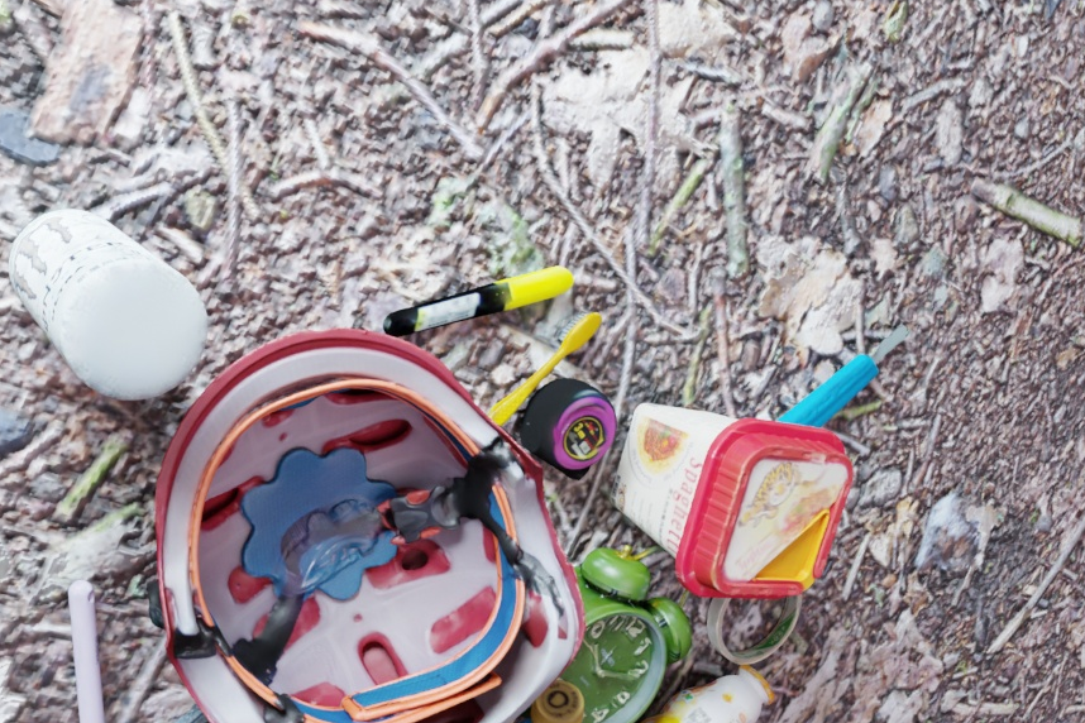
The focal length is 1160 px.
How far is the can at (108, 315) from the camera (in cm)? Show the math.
Opposite edges: (28, 224), (184, 380)
True size parallel to the image plane ≈ 9.8 cm
Size in the image = √((184 - 28)² + (380 - 224)²) = 221 px
Distance from the camera = focal length · true size / size in the image = 1160 · 9.8 / 221 = 51.4 cm
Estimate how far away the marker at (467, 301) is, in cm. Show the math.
Opposite edges: (382, 326), (572, 277)
True size parallel to the image plane ≈ 11.7 cm
Size in the image = √((572 - 382)² + (326 - 277)²) = 196 px
Distance from the camera = focal length · true size / size in the image = 1160 · 11.7 / 196 = 69.2 cm
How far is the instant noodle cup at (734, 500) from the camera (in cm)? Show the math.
Opposite edges: (613, 497), (847, 497)
True size parallel to the image plane ≈ 15.3 cm
Size in the image = 847 - 613 = 234 px
Distance from the camera = focal length · true size / size in the image = 1160 · 15.3 / 234 = 75.8 cm
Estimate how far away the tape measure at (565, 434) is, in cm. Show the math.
Opposite edges: (528, 399), (609, 449)
True size parallel to the image plane ≈ 6.0 cm
Size in the image = √((609 - 528)² + (449 - 399)²) = 95 px
Distance from the camera = focal length · true size / size in the image = 1160 · 6.0 / 95 = 73.3 cm
